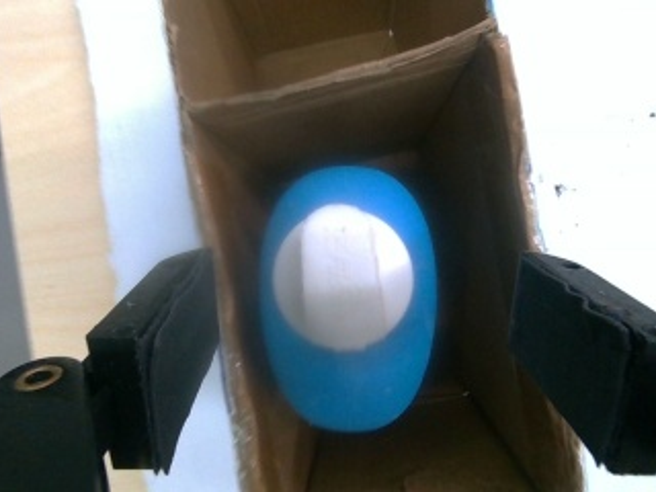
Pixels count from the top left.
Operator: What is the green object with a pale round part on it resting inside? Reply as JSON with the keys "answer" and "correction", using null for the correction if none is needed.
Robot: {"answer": "an open box", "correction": "The object with the pale round part is blue, not green."}
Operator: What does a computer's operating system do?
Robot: It manages the computer's hardware and lets other programs run on it.
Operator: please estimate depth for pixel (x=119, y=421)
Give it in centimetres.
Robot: 6.8 centimeters.
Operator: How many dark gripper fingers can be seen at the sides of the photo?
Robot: Two fingers
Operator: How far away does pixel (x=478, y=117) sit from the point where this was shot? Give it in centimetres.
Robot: 15.1 centimeters.
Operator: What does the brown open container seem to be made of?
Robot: It seems to be made of cardboard.
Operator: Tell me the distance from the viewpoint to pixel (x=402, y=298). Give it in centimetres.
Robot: 12.5 centimeters.
